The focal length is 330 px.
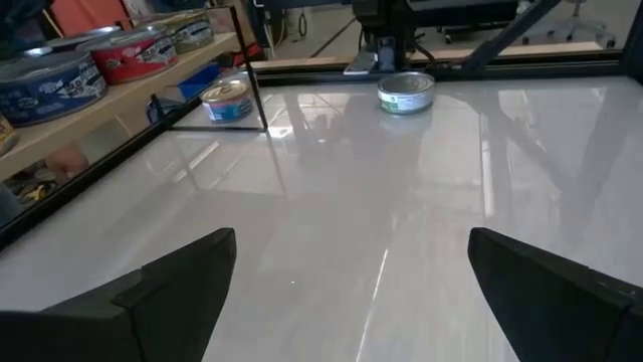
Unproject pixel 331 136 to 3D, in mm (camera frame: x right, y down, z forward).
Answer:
(10, -70, 471)

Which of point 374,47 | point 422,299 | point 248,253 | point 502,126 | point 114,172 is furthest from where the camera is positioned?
point 374,47

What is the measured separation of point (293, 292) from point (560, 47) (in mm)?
624

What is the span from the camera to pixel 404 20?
527 millimetres

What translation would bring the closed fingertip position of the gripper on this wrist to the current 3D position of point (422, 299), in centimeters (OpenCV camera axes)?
(6.5, 6.8, 13.8)

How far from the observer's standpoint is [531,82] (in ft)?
1.66

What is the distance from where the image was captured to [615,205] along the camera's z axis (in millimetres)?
290

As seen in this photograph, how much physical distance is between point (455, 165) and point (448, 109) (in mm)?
146

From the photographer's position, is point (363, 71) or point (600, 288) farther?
point (363, 71)

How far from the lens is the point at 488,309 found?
0.23m

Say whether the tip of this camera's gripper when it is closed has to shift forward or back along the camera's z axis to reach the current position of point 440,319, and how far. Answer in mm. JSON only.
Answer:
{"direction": "forward", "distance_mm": 124}

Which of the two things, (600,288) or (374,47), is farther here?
(374,47)

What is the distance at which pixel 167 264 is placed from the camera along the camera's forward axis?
7.7 centimetres

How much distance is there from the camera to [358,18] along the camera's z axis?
536mm

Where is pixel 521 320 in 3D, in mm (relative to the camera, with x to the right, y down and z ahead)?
(51, 35, 83)

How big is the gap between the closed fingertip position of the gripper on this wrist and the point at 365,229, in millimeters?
209

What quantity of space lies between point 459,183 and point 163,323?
1.092 ft

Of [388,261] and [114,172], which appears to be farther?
[114,172]

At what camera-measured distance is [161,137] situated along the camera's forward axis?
1.855ft

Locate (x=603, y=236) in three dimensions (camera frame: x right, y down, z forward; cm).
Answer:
(23.0, 4.3, 26.6)

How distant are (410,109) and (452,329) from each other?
33.2 cm

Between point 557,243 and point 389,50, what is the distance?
1.364 feet

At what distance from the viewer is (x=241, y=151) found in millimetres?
478

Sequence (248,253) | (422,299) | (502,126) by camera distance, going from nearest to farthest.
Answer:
(422,299) → (248,253) → (502,126)

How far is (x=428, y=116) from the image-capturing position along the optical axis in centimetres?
47.1

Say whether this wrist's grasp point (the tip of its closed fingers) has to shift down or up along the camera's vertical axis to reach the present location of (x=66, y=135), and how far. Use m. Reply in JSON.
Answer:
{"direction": "up", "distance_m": 0.057}

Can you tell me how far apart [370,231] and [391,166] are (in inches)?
4.29
